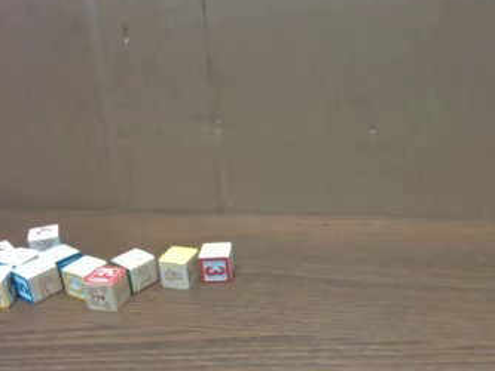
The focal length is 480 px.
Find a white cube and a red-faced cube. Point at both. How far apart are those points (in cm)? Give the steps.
White cube: pixel (137, 260), depth ≈ 46.9 cm
Red-faced cube: pixel (216, 253), depth ≈ 47.8 cm
Difference in the image plane ≈ 7.6 cm
Depth difference = 47.8 - 46.9 = 0.9 cm
Distance = √(difference in the image plane² + depth difference²) = √(7.6² + 0.9²) = 7.7 cm
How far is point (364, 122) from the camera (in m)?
0.574
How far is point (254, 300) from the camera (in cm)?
45.6
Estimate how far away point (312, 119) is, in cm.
58.0
